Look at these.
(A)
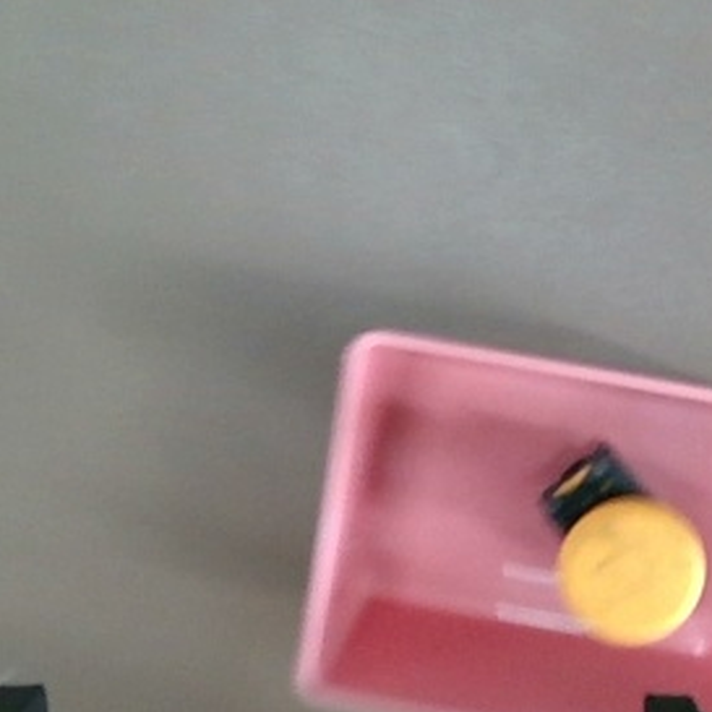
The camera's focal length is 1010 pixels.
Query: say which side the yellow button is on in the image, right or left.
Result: Right
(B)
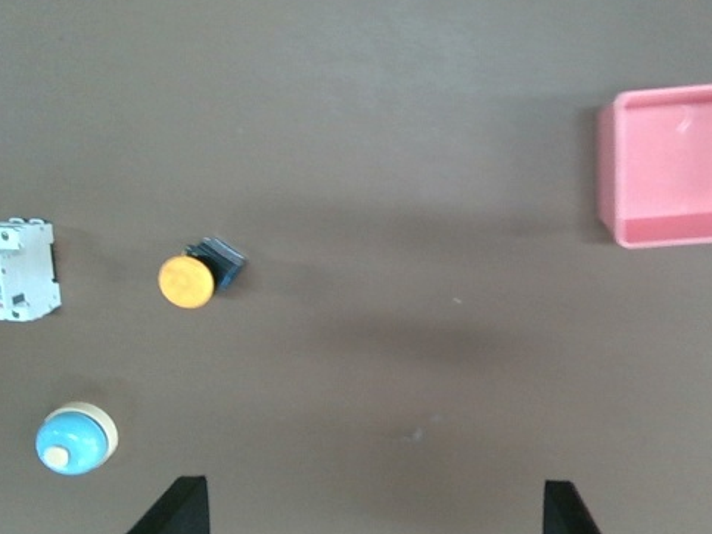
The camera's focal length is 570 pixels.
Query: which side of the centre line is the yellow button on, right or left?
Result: Left
